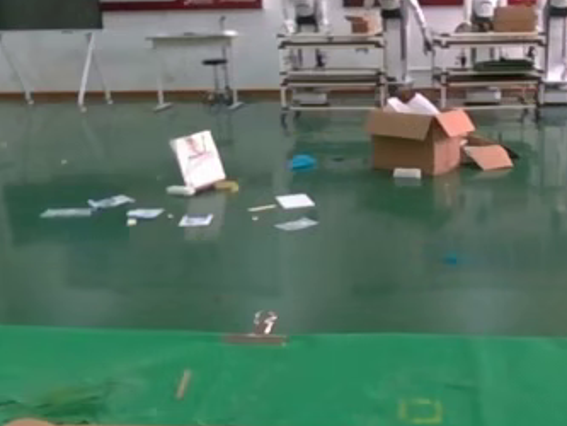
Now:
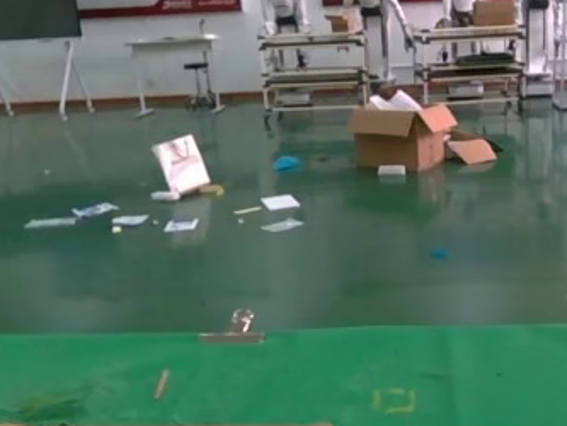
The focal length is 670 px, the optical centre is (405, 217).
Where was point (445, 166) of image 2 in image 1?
[460, 171]
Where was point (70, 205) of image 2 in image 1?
[86, 196]
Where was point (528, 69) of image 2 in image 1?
[547, 76]
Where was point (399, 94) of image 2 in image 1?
[417, 97]
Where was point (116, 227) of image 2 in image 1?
[131, 220]
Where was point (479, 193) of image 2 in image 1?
[493, 199]
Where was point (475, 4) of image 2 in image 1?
[496, 9]
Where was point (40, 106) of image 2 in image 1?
[59, 96]
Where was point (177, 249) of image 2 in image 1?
[191, 244]
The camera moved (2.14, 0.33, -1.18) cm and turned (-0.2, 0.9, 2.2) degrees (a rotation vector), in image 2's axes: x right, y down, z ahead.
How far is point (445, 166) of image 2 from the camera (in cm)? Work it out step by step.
Same point in image 1: (460, 171)
Lens distortion: small
Corrected for the turn = (460, 171) rotated by (0.2, -0.9, -2.2) degrees = (448, 167)
Shift in x = 448 - 445 = 3 px, too small to triangulate
Depth ≈ 471.7 cm
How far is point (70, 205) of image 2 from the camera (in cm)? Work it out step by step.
Same point in image 1: (86, 196)
Lens distortion: small
Corrected for the turn = (86, 196) rotated by (0.2, -0.9, -2.2) degrees = (72, 206)
Shift in x = 72 - 70 = 2 px, too small to triangulate
Depth ≈ 394.4 cm
